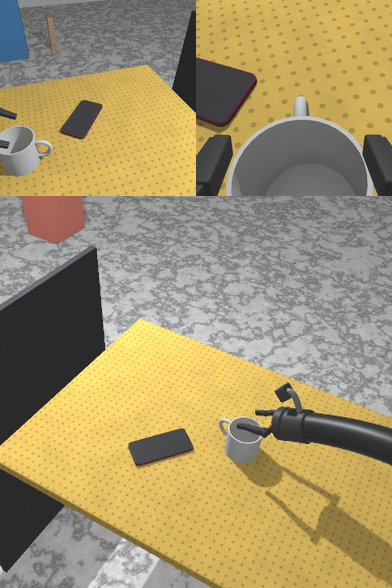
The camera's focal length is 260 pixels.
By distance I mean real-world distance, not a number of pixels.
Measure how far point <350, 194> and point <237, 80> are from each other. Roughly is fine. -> 18 cm
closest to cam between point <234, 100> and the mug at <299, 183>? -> The mug at <299, 183>
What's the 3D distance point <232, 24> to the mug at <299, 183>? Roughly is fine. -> 26 cm
